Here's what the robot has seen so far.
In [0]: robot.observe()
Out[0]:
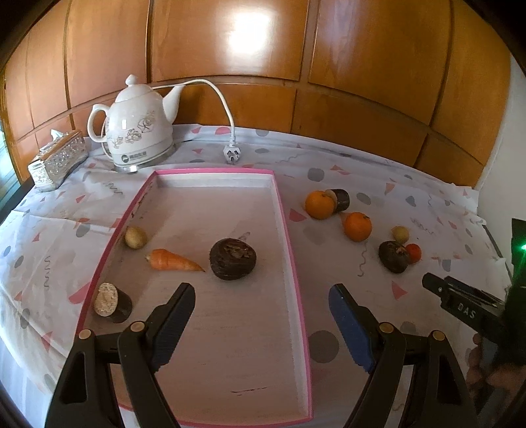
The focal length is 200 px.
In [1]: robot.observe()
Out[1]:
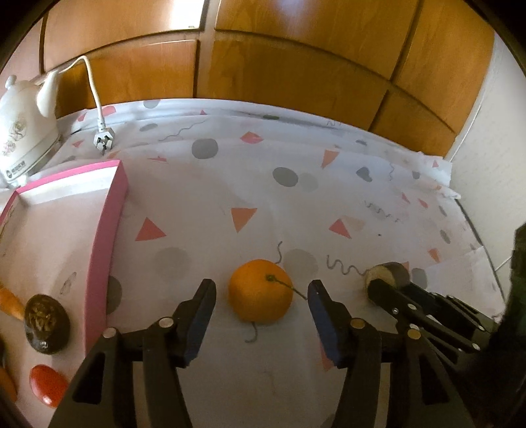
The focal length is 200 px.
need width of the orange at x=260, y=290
4 cm
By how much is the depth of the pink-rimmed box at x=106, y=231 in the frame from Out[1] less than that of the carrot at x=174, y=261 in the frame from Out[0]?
7 cm
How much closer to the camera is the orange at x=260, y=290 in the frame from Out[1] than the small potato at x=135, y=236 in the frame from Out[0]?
8 cm
